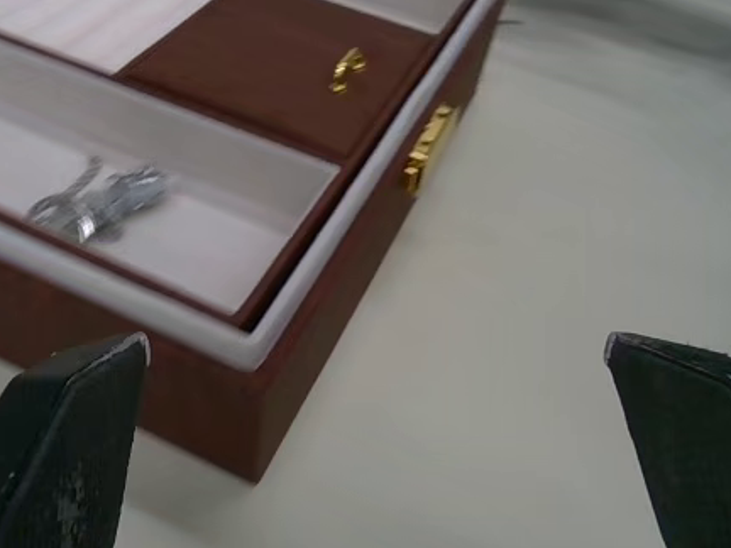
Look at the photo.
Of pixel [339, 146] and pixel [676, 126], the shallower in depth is pixel [339, 146].
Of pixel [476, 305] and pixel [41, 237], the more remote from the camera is pixel [476, 305].
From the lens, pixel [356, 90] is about 20.8 cm away.
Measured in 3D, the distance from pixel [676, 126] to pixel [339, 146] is 21.3 cm.
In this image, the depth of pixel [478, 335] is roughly 22.5 cm.
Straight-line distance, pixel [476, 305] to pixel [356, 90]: 8.3 cm.
